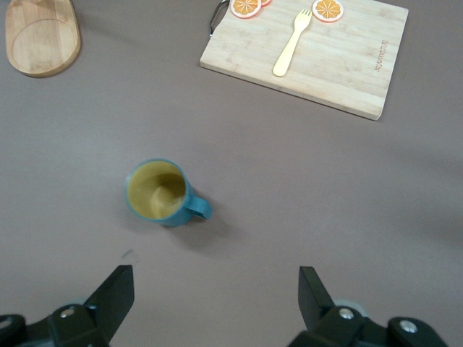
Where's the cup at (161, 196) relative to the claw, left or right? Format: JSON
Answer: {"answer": "left"}
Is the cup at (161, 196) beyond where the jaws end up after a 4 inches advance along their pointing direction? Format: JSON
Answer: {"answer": true}
